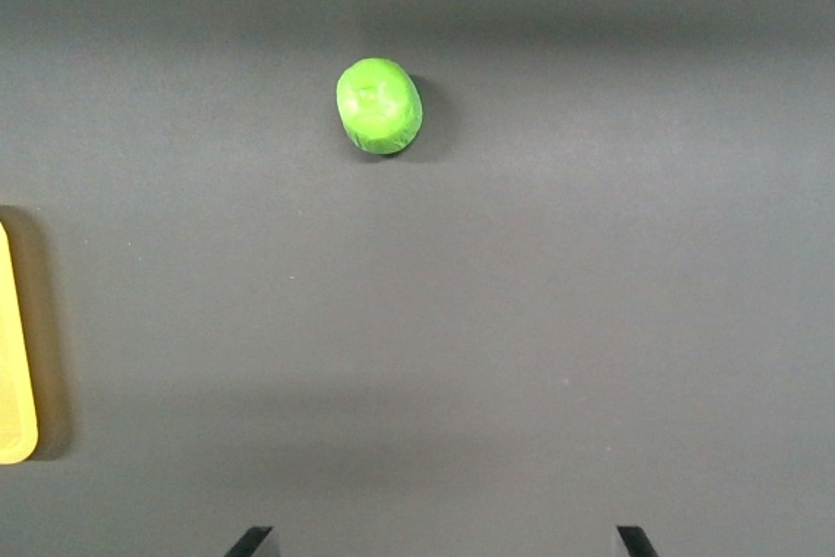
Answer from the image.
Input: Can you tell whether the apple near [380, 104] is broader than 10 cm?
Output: no
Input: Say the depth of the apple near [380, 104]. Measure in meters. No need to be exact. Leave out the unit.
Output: 0.46
